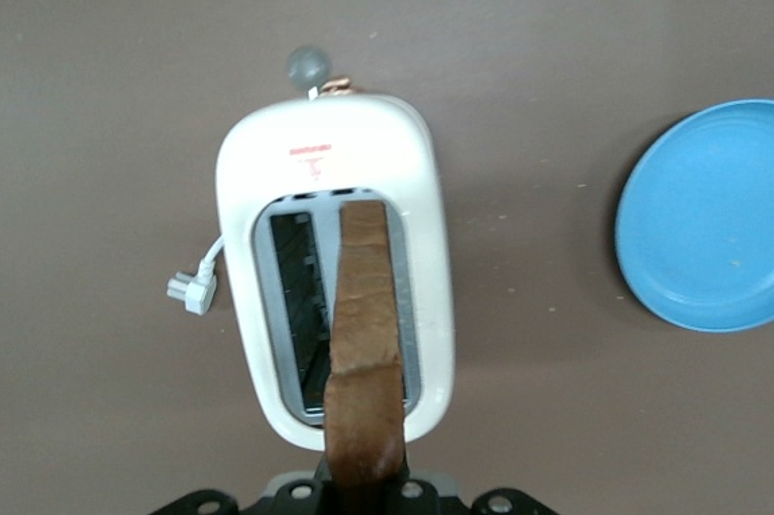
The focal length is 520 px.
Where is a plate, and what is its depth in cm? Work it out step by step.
Pixel: (722, 223)
Edges: (721, 105), (721, 330)
Apparent size = 330 − 105 = 225 px
Physical size ≈ 19.4 cm
Distance from the camera = focal length × physical size ÷ apparent size = 520 × 19.4 ÷ 225 = 44.8 cm
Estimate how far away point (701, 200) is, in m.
0.442
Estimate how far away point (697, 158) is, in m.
0.432
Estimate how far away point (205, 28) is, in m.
0.416
